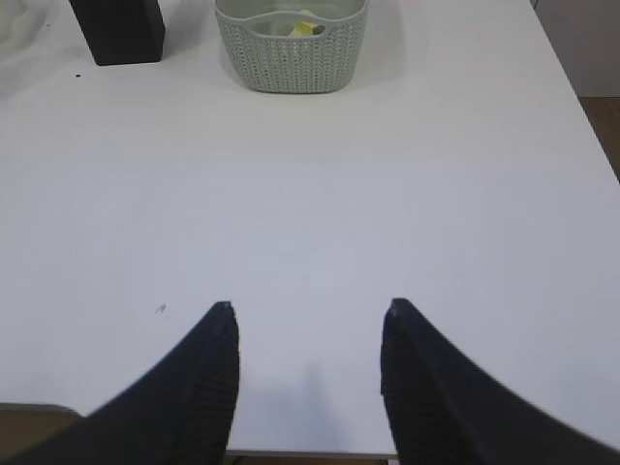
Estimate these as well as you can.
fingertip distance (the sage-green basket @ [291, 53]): 391 mm
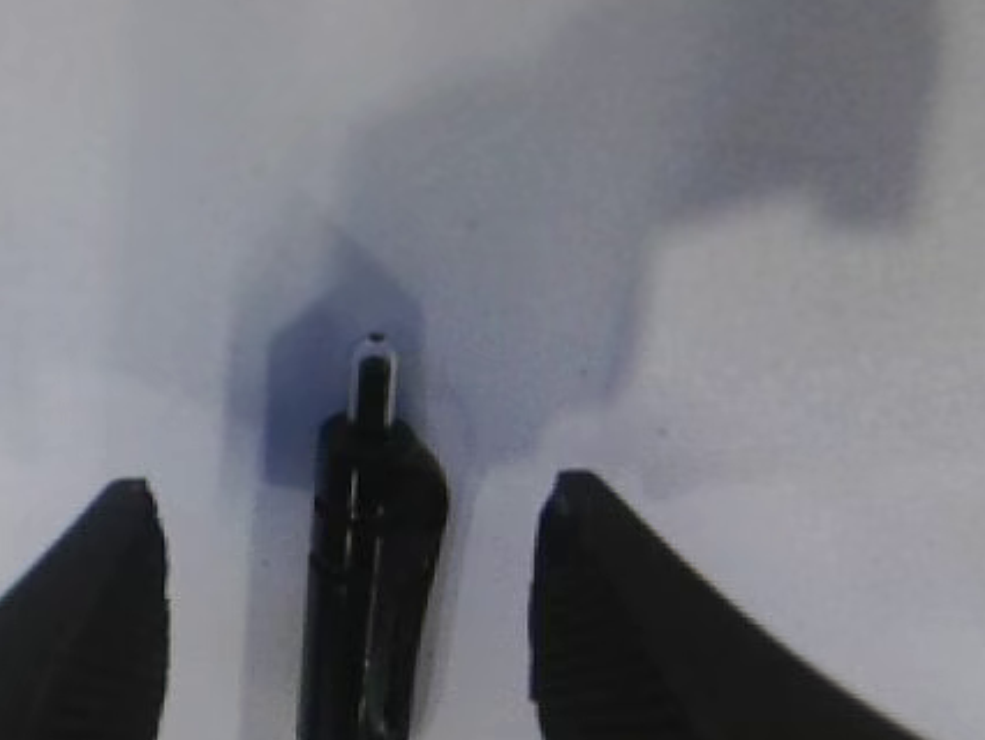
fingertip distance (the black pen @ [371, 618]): 19 mm
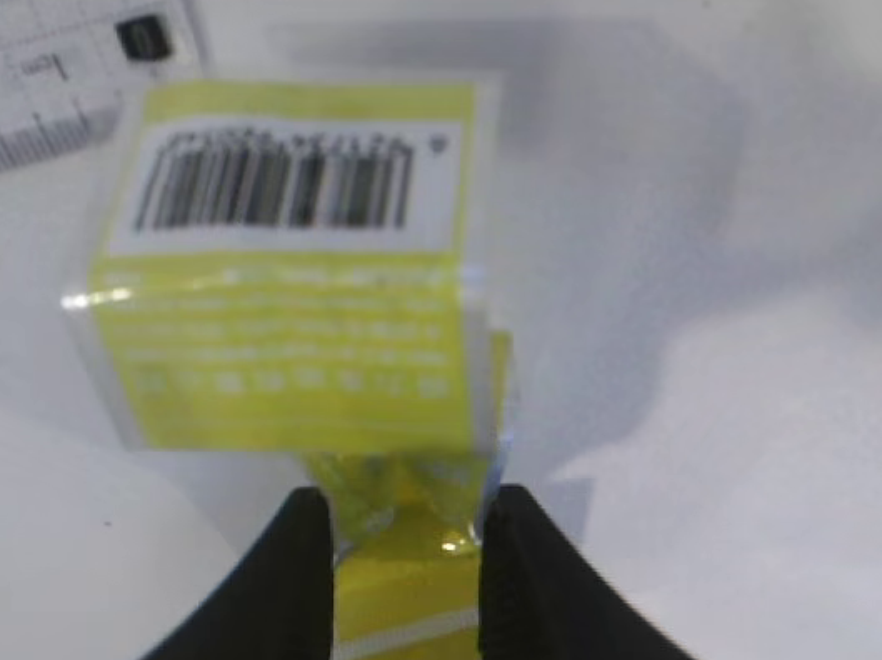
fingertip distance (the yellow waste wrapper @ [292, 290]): 56 mm
